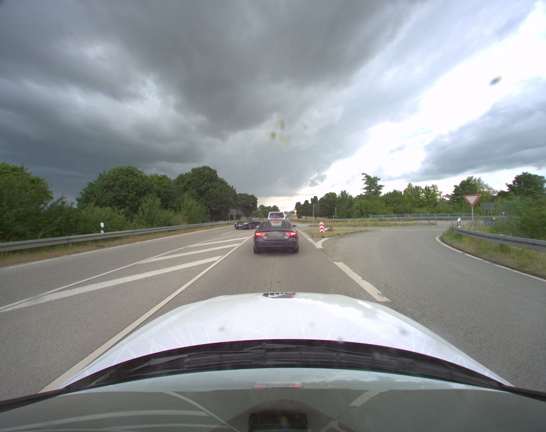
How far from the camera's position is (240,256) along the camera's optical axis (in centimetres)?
774

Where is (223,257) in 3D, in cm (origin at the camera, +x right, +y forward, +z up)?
(-199, 768, -156)

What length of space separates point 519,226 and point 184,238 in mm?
24261

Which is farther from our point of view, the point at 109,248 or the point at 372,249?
the point at 109,248

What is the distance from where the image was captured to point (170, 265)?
655 cm

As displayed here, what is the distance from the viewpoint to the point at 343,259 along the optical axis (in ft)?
22.6

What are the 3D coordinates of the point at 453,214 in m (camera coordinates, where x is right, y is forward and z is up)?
(31.16, 36.07, 0.01)

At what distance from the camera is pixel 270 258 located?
24.3 feet

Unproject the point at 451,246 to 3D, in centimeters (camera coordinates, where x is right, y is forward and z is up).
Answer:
(805, 943, -146)

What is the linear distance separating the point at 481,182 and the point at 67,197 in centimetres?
6835

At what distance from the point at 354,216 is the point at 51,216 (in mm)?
41931

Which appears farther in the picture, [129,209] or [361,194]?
[361,194]

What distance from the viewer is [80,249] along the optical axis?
9.63 metres

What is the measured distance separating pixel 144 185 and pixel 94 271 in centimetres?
3341

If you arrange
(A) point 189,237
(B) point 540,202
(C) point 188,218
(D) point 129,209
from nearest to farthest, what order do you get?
(A) point 189,237, (C) point 188,218, (D) point 129,209, (B) point 540,202

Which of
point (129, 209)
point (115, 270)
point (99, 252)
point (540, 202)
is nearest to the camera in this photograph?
point (115, 270)

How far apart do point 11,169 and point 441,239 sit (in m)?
45.4

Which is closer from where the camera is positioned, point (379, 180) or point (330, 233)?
point (330, 233)

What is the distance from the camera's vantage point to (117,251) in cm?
948

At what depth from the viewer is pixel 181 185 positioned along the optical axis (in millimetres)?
42210

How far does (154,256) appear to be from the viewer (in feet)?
26.1

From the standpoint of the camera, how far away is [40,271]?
6.01 meters

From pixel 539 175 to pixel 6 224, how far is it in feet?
216
